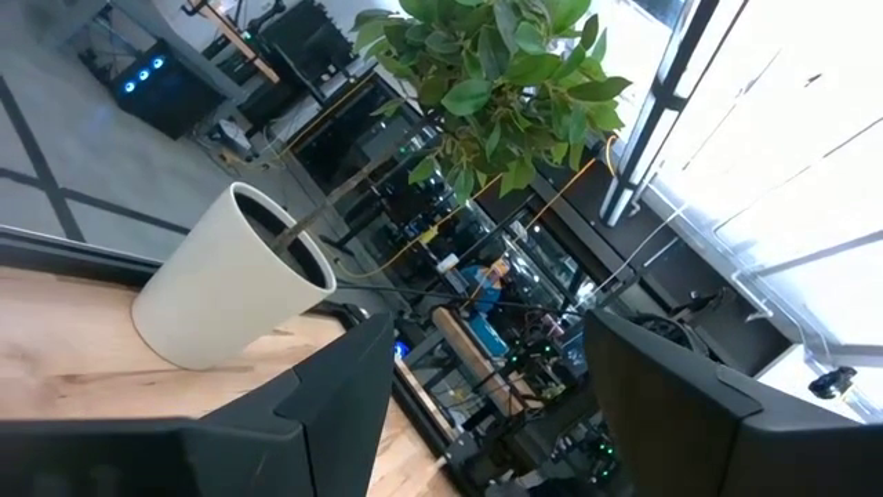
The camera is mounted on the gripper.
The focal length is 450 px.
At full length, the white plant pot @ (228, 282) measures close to 0.161 meters.
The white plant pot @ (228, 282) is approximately 0.107 meters in width.
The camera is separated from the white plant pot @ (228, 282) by 0.368 meters.
